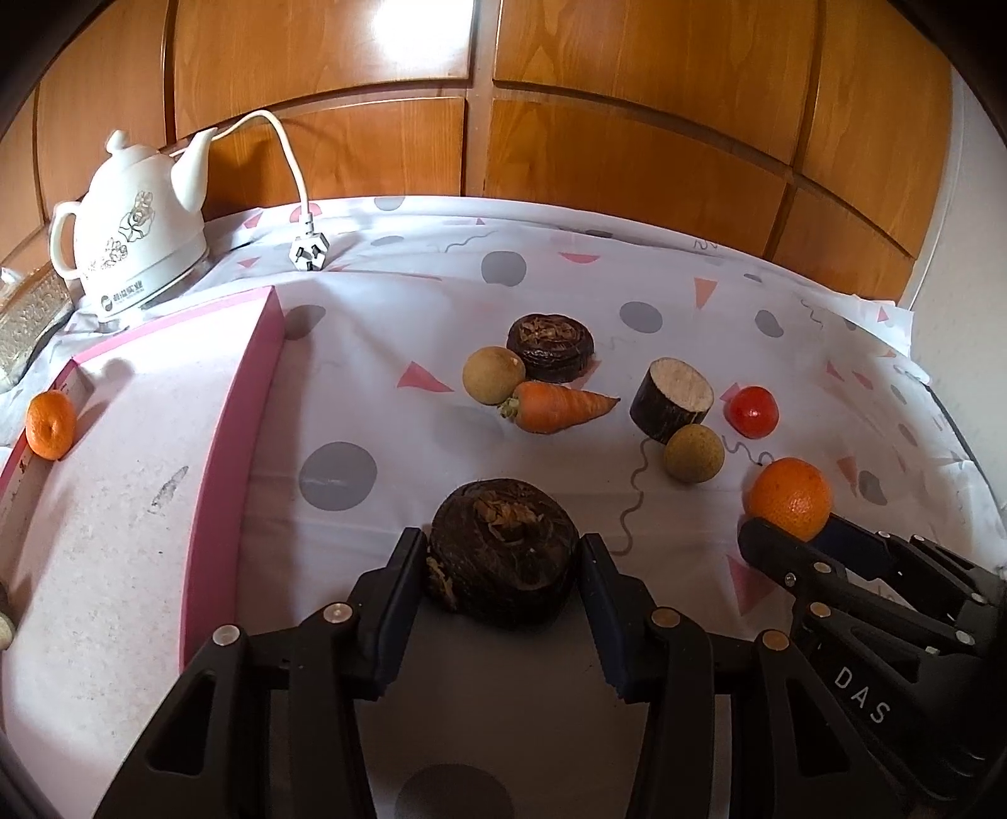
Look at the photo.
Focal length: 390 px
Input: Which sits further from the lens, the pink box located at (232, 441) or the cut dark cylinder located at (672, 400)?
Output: The cut dark cylinder
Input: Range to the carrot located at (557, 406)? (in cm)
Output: 15.6 cm
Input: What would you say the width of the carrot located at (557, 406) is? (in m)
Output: 0.018 m
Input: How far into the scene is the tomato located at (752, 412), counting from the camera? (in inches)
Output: 6.7 in
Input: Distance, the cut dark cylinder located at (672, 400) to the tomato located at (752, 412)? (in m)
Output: 0.060 m
